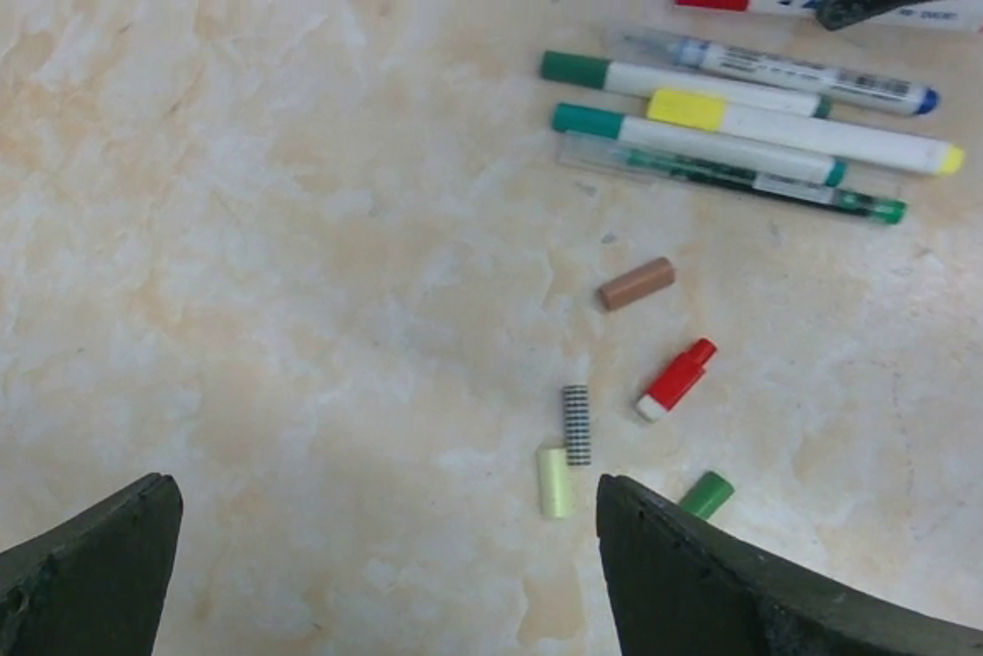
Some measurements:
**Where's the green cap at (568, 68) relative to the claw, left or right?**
right

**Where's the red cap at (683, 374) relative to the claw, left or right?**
right

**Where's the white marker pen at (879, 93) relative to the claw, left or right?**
right

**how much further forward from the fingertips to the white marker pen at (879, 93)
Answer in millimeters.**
~206 mm

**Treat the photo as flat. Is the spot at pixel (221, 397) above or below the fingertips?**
above

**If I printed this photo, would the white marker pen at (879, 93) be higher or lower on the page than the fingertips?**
higher

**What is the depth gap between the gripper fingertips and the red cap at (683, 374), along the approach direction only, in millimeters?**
~125 mm

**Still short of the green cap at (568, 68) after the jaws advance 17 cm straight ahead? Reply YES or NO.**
YES

